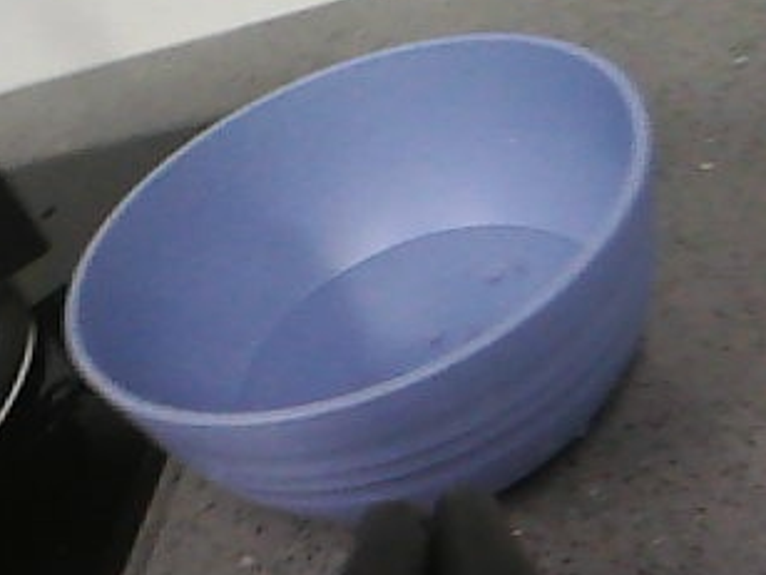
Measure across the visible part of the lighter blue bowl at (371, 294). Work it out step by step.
Actual size ≈ 13.7 cm
Edges: (68, 337), (650, 231)
Size in the image = √((650 - 68)² + (337 - 231)²) = 592 px
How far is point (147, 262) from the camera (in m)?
0.328
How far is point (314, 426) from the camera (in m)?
0.232
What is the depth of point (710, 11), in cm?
45.6
